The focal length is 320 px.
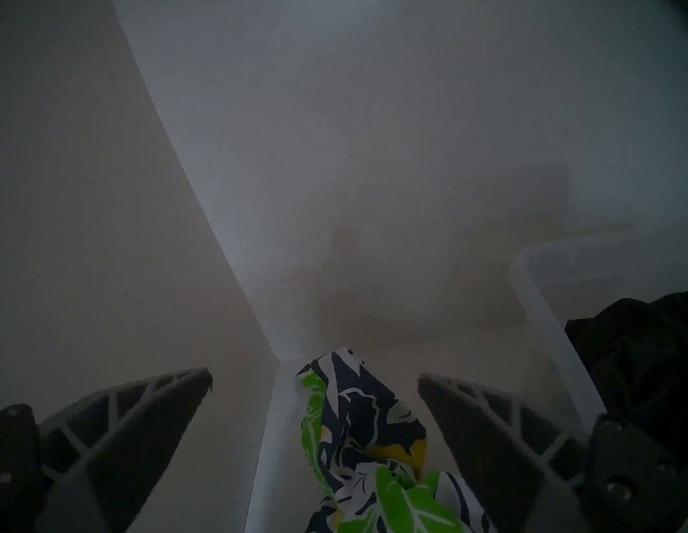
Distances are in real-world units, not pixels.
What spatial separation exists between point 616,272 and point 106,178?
1.715 feet

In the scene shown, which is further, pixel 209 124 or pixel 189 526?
pixel 209 124

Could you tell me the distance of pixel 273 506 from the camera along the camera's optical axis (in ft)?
1.17

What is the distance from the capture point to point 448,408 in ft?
0.28

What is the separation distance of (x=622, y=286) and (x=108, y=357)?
0.51 meters

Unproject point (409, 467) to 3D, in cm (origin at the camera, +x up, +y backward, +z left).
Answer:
(-19.7, -29.0, -6.8)

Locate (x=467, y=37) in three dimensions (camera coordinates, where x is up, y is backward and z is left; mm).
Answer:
(245, -317, -135)

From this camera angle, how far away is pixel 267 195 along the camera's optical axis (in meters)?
0.41

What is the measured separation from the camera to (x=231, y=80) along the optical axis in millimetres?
333

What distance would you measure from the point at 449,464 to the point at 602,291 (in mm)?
270

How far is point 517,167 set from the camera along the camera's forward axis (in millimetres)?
395

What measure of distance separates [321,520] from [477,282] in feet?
1.26

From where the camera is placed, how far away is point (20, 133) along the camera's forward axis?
166 millimetres

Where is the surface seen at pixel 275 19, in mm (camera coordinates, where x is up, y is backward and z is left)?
(260, -303, 68)

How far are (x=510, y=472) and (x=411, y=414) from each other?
277 mm

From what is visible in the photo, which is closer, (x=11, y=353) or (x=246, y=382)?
(x=11, y=353)

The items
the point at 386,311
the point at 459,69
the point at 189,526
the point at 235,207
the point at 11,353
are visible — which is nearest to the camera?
the point at 11,353

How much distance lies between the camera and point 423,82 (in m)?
0.34

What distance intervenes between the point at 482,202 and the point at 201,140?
365 mm

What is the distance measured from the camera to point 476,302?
50.7 cm

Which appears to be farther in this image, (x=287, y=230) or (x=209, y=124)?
(x=287, y=230)

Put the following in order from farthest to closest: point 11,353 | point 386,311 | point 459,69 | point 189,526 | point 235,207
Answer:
point 386,311
point 235,207
point 459,69
point 189,526
point 11,353

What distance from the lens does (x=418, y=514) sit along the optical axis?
166 mm
